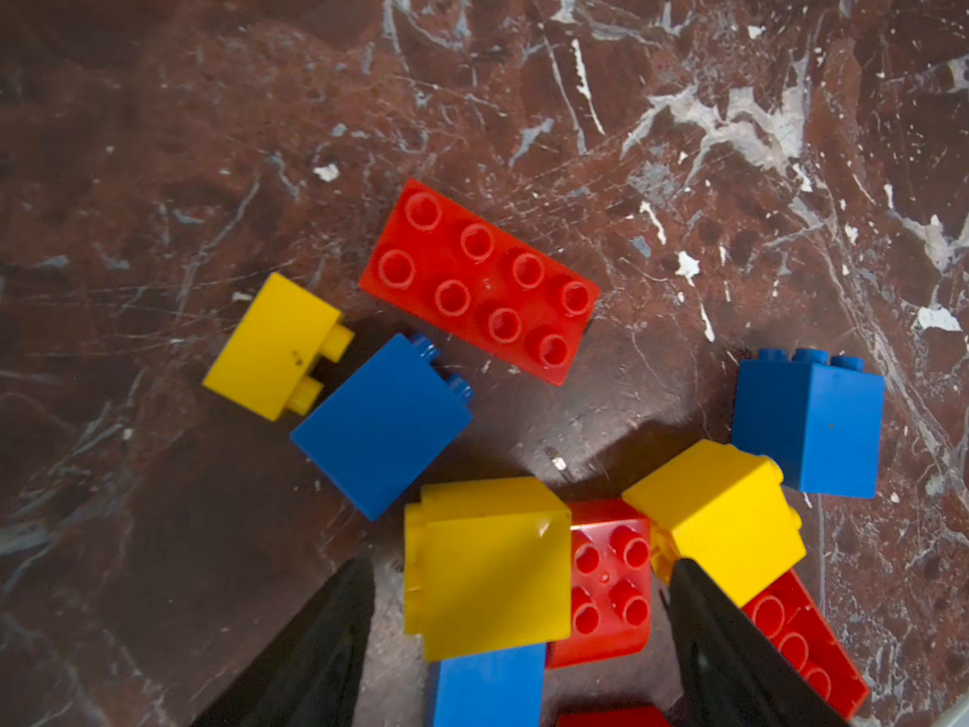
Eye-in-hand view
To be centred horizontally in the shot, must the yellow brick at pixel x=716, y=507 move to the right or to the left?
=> Left
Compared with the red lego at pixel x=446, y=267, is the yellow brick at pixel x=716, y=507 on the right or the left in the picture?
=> Right
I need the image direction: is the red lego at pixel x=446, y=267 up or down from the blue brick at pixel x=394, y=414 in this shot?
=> Up
